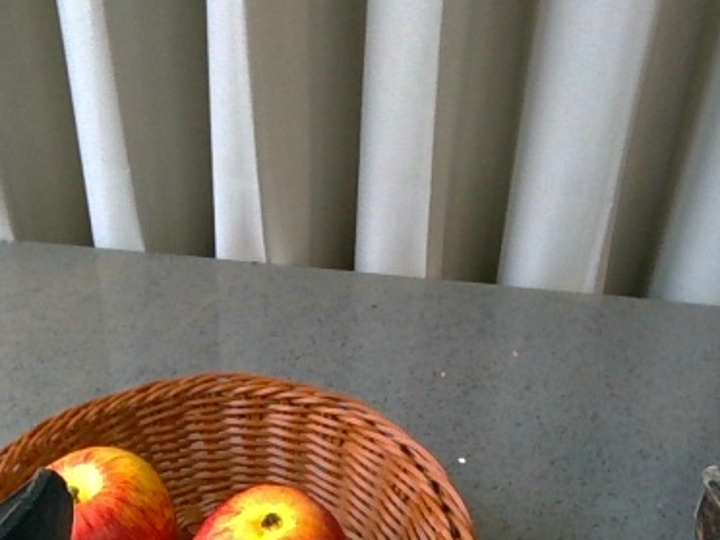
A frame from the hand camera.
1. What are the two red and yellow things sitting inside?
a woven basket
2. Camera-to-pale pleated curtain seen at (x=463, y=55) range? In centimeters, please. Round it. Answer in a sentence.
Seen from the camera, the pale pleated curtain seen at (x=463, y=55) lies at a depth of 59 cm.
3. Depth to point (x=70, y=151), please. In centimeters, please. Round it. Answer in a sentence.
From the viewpoint of this photo, point (x=70, y=151) is 70 cm away.
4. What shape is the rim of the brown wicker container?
round
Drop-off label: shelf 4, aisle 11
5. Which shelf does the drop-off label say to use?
shelf 4
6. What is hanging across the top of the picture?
a pale curtain
